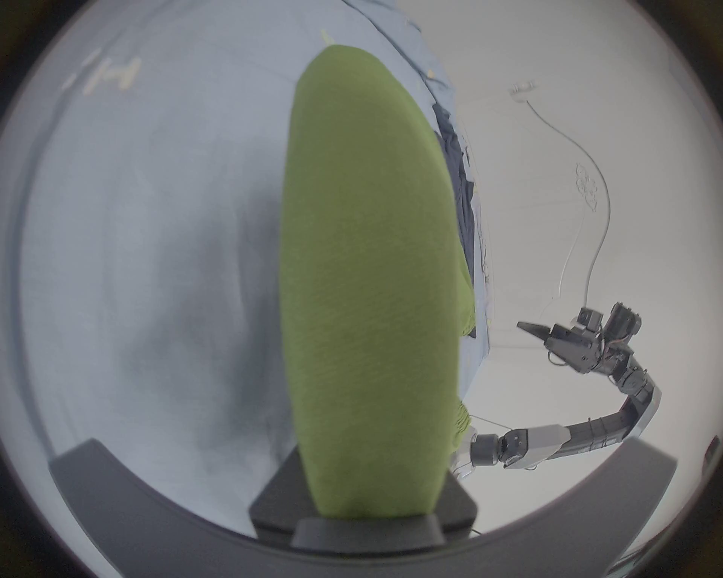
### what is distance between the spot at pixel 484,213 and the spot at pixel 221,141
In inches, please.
40.0

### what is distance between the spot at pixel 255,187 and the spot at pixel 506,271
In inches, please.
37.3

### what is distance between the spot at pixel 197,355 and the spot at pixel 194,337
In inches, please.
0.3

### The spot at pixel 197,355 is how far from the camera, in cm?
6.5

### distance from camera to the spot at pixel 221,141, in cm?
7.0

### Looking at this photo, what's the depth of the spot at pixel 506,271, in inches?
28.9

